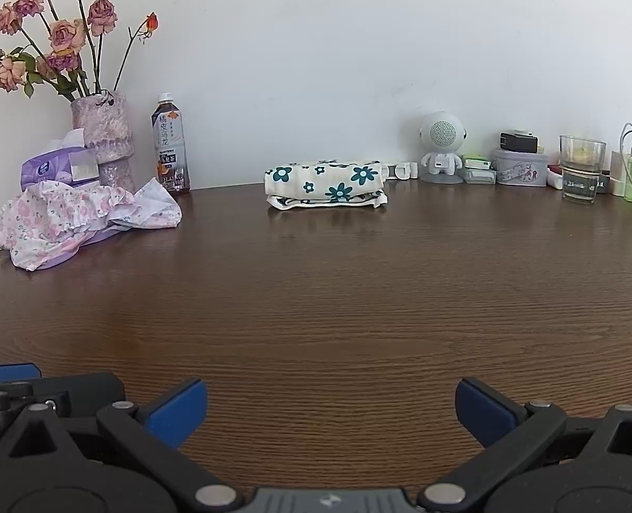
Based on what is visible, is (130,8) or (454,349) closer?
(454,349)

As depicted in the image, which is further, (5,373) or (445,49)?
(445,49)

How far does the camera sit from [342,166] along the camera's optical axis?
0.564m

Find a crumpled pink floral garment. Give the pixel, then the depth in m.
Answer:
[81,220], 0.469 m

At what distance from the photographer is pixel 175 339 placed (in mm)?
257

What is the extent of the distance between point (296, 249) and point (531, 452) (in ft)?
1.152

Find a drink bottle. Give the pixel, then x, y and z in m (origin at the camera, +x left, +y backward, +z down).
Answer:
(170,147), at (0.294, -0.733, -0.224)

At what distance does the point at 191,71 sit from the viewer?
73.3cm

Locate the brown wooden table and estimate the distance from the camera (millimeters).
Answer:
[385, 288], 308 millimeters

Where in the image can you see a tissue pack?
(55, 168)

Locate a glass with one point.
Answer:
[581, 168]

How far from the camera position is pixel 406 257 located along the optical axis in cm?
36.6

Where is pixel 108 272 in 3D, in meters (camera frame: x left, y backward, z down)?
(0.232, -0.393, 0.014)

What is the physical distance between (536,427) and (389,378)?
0.455ft

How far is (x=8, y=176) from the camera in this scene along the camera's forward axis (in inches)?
33.66

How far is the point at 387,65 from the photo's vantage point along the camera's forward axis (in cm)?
69.9

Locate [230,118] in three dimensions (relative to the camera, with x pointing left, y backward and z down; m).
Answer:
(0.177, -0.764, -0.287)

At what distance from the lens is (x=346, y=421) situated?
17.8 cm

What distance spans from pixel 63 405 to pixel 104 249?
406mm

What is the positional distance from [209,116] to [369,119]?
1.076ft

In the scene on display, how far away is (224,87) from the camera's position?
29.25 inches

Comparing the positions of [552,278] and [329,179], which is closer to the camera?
[552,278]
